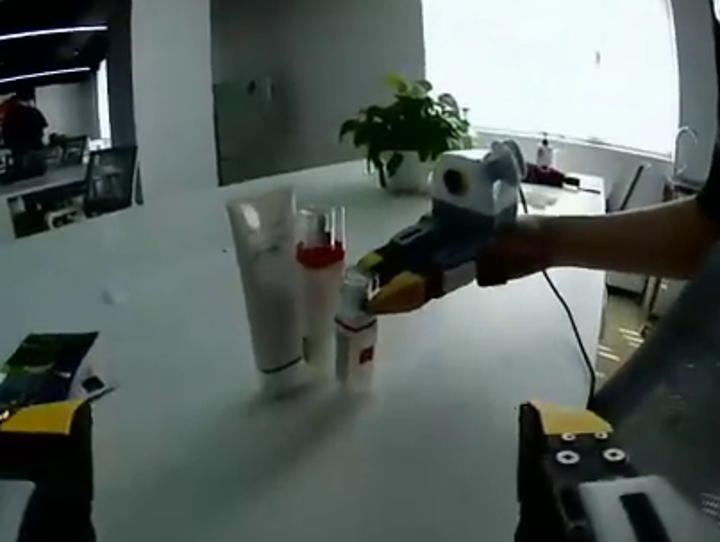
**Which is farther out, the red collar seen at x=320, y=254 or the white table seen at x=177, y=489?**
The red collar is more distant.

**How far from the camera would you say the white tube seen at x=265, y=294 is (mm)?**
The white tube seen at x=265, y=294 sits about 284 mm away.

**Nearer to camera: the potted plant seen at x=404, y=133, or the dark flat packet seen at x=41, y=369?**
That would be the dark flat packet.

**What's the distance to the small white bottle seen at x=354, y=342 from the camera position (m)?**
The depth is 0.294 m.

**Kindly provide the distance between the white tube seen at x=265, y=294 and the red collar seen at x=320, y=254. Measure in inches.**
They're about 2.3 in apart.

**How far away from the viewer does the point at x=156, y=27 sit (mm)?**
2122 mm from the camera.

